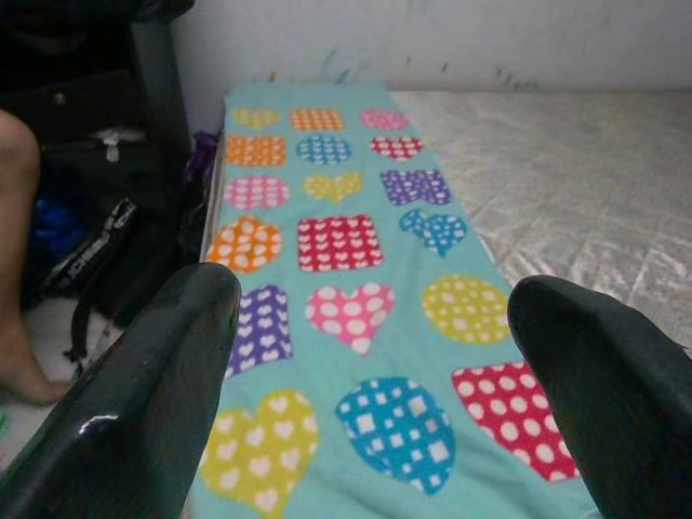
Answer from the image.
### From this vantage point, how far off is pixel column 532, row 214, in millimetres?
855

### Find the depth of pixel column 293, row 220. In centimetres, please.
77.3

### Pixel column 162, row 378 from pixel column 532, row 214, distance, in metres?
0.886

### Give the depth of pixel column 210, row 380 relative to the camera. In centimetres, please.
8.2

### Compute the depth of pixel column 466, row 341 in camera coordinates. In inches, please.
23.2

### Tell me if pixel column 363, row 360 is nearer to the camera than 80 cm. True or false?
True.

